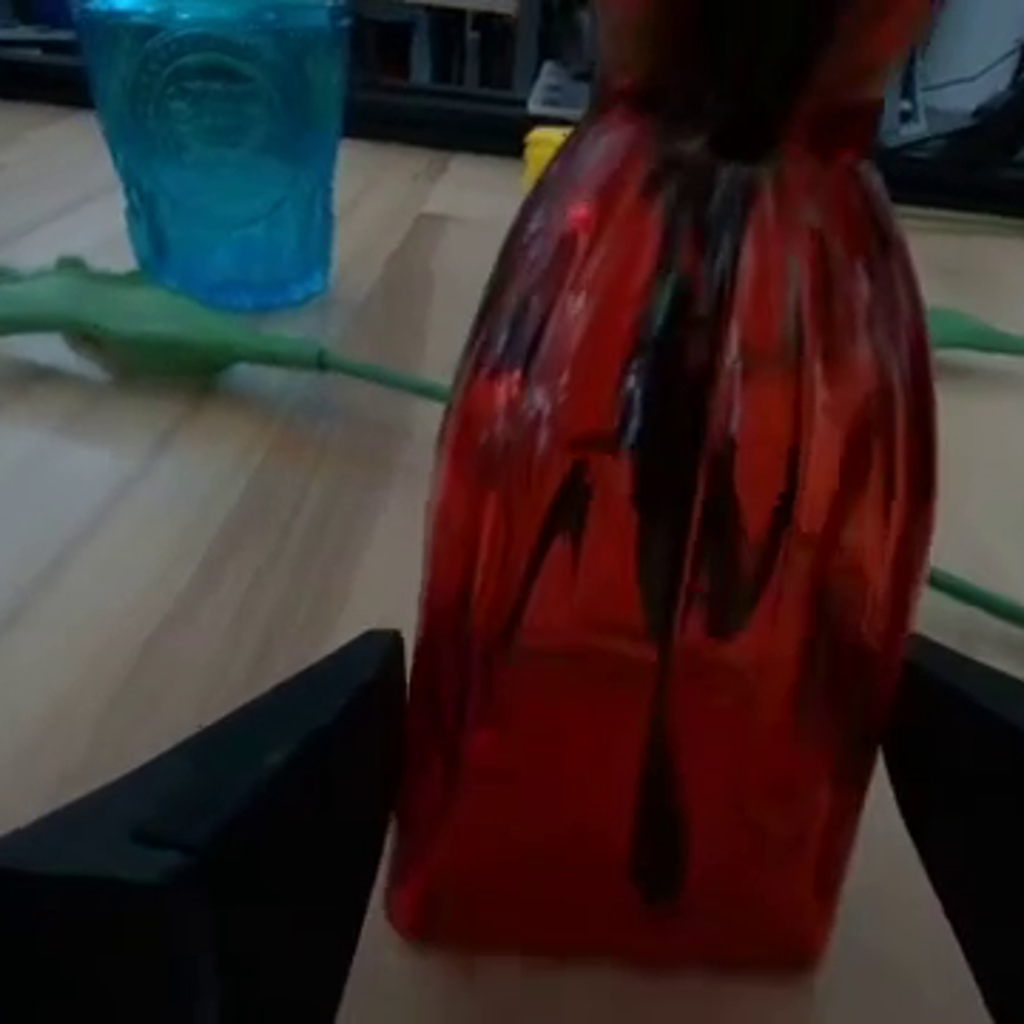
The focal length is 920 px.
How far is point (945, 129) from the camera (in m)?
0.468
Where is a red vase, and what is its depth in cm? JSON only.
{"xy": [684, 510], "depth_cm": 8.2}
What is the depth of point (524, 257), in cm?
8.8
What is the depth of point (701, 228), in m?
0.081
